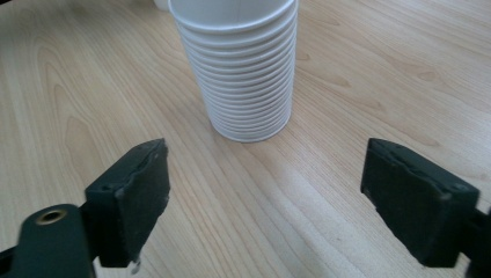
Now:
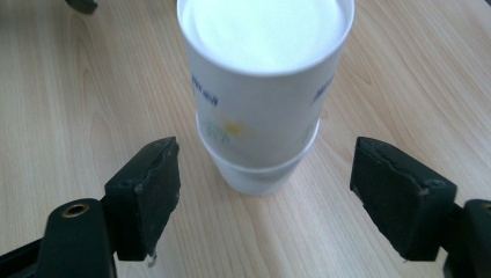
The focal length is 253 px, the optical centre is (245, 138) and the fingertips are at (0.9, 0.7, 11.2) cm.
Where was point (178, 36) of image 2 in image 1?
[147, 37]
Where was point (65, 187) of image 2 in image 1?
[39, 193]
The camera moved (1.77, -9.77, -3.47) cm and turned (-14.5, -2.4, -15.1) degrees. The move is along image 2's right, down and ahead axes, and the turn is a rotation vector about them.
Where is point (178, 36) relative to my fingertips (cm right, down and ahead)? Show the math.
Same point in image 1: (147, 37)
Lens distortion: small
With the camera's turn undone = (147, 37) rotated by (14.5, 2.4, 15.1) degrees = (187, -70)
Disparity in y = -70 − 36 = -106 px
Pixels from centre = -70 − 138 = -208 px
Depth = (focal length × move down − pixels from centre × move ahead) / disparity = (253 × (-9.77) − (-208) × (-3.47)) / (-106) = (-2471.81 − 721.76) / (-106) = -3193.57 / (-106) = 30.1 cm
Right of the camera ≈ -7.9 cm
Down from the camera ≈ -12.3 cm
Offset = (right, down, depth) − fingertips = (-7.9, -12.3, 30.1) − (0.9, 0.7, 11.2) = (-8.8, -13.0, 18.9) cm
Between the fingers? no
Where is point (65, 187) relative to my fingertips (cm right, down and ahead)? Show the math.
Same point in image 1: (39, 193)
Lens distortion: small
With the camera's turn undone = (39, 193) rotated by (14.5, 2.4, 15.1) degrees = (57, 76)
Disparity in y = 76 − 187 = -111 px
Pixels from centre = 76 − 138 = -62 px
Depth = (focal length × move down − pixels from centre × move ahead) / disparity = (253 × (-9.77) − (-62) × (-3.47)) / (-111) = (-2471.81 − 215.14) / (-111) = -2686.95 / (-111) = 24.2 cm
Right of the camera ≈ -17.4 cm
Down from the camera ≈ 4.7 cm
Offset = (right, down, depth) − fingertips = (-17.4, 4.7, 24.2) − (0.9, 0.7, 11.2) = (-18.3, 4.0, 13.0) cm
Between the fingers? no
